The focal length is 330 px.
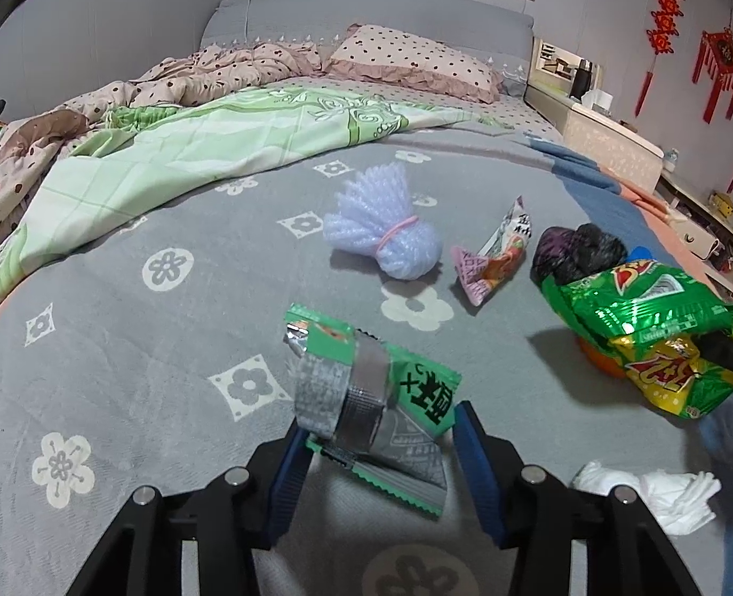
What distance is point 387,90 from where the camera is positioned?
1077 millimetres

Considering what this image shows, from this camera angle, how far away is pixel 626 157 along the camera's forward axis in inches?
32.89

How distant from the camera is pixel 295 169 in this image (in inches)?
14.06

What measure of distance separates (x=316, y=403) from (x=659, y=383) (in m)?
0.21

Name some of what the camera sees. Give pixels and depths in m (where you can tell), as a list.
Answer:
- pale foam net ball (383, 230)
- pillow (410, 58): 1.163 m
- green quilt (197, 149): 0.380 m
- black crumpled bag (576, 251): 0.207 m
- bedside cabinet (613, 127): 0.802 m

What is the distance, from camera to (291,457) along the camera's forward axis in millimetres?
82

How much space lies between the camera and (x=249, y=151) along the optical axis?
364 millimetres

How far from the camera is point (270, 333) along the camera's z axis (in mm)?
186

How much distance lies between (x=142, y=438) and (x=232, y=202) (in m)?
0.23

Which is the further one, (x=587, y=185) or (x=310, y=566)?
(x=587, y=185)

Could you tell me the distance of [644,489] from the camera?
9.0 centimetres

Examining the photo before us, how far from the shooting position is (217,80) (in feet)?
2.94

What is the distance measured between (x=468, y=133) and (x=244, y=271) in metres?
0.48

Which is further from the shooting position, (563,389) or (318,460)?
(563,389)

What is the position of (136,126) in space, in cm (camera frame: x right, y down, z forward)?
(-49.1, -38.0, 50.1)

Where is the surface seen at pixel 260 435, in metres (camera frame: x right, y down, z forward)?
(-0.051, 0.064, 0.140)

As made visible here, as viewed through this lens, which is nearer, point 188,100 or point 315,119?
point 315,119

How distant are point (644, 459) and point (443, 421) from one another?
15.0cm
